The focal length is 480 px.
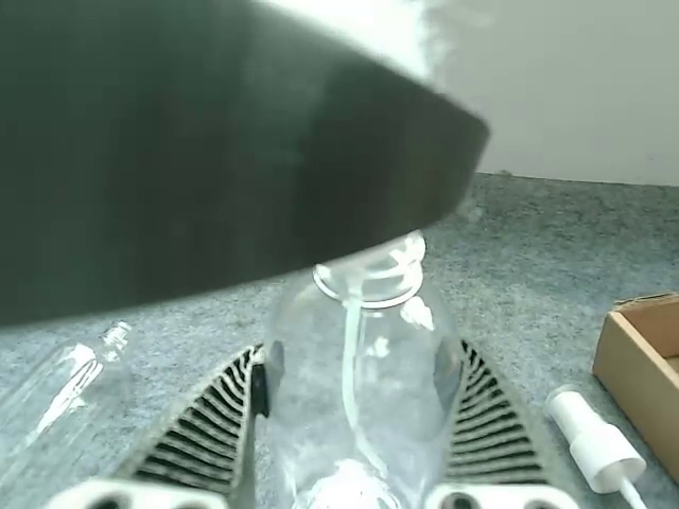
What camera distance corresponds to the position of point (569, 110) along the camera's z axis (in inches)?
15.14

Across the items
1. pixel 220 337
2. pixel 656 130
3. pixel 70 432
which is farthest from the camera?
pixel 656 130

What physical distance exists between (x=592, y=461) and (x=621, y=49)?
300mm

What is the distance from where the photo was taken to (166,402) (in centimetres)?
24.4

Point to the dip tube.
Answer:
(347, 339)

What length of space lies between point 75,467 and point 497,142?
0.37 meters

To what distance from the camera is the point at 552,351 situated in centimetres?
25.8

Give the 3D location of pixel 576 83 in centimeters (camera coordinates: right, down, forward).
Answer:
(17.4, -13.3, 37.2)

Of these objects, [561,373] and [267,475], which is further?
[561,373]

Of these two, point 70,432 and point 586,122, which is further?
point 586,122

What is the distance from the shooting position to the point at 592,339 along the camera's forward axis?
0.26 meters

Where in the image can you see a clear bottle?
(357, 415)

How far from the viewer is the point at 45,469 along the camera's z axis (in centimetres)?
21.8

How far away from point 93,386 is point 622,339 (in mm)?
264

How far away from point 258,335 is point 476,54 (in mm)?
276

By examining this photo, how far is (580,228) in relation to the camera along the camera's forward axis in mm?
350

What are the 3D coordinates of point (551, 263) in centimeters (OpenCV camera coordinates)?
(13.3, 0.6, 32.0)

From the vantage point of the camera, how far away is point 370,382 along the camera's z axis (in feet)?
0.31

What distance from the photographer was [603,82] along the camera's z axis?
0.37 meters
